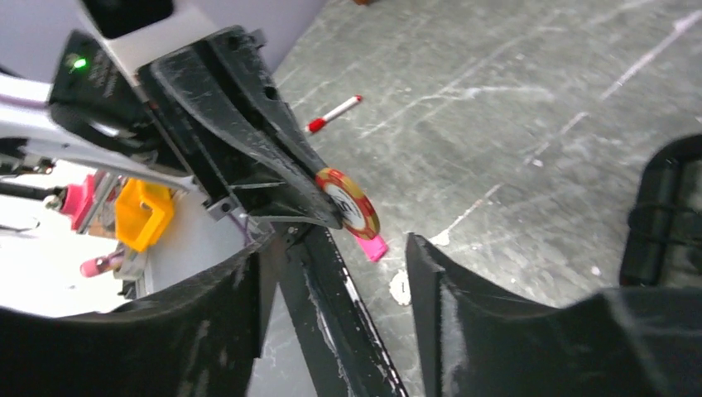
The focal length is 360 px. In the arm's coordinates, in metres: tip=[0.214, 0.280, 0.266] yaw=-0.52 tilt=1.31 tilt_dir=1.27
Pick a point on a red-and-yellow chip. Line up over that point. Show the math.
Red-and-yellow chip: at (362, 222)
Spot straight below the gripper: (525, 292)
Gap right in the picture: about -0.002 m
Gap up in the picture: about 0.012 m
Picture right, in the arm's axes = (cos(yaw), sin(yaw)) = (cos(-0.52), sin(-0.52)) = (0.868, -0.497)
Picture up, in the arm's axes = (-sin(yaw), cos(yaw)) = (0.497, 0.868)
Move = gap right * picture right + gap up * picture up = -0.002 * (0.868, -0.497) + 0.012 * (0.497, 0.868) = (0.004, 0.011) m
Goal = tip + move = (0.214, 0.280) + (0.004, 0.011) = (0.218, 0.291) m
Length of the move = sqrt(0.004^2 + 0.011^2) = 0.012 m
Lined up to begin with (within 0.02 m)? 0.012 < 0.02, so yes
